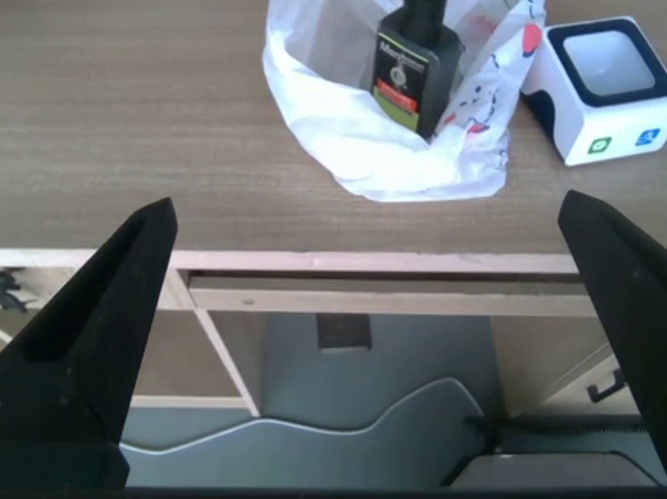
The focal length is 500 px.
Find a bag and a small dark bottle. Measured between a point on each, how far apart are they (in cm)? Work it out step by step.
Bag: at (327, 5), depth: about 47.8 cm
Small dark bottle: at (418, 46), depth: about 36.4 cm
Offset across the image: about 10.5 cm
Depth offset = 47.8 - 36.4 = 11.4 cm
Total distance = sqrt(offset across the image^2 + depth offset^2) = sqrt(10.5^2 + 11.4^2) = 15.5 cm
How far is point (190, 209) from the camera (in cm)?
40.1
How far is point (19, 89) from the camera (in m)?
0.478
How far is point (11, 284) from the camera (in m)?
0.432
